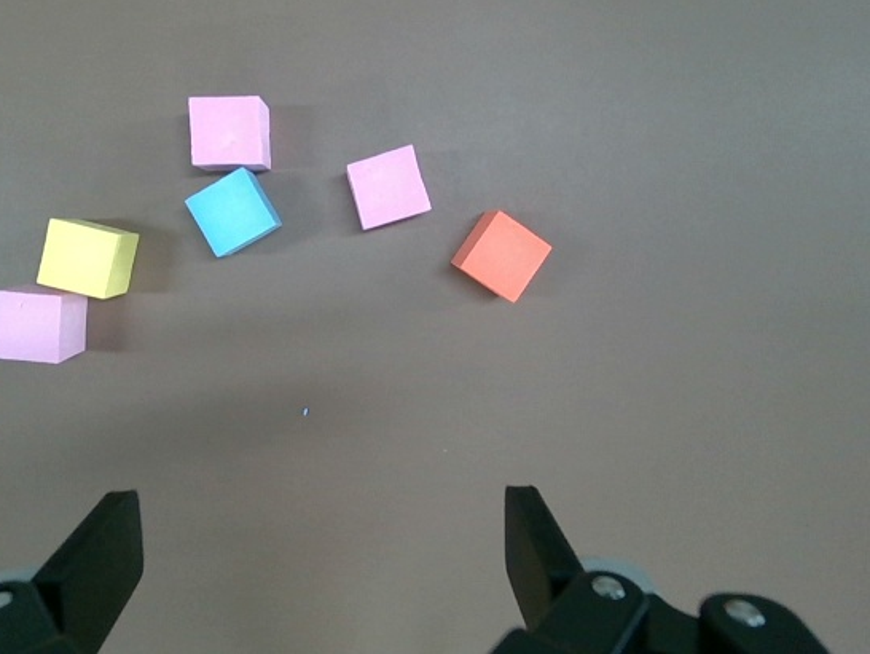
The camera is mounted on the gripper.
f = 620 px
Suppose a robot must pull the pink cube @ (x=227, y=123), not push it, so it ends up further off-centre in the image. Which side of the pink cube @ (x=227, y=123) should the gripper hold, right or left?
left
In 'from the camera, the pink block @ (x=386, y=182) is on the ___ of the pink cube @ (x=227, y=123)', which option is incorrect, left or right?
left
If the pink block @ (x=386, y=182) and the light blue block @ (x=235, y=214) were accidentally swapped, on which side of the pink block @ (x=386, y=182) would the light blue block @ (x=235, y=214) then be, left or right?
right
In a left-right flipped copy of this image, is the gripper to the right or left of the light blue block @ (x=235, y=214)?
left
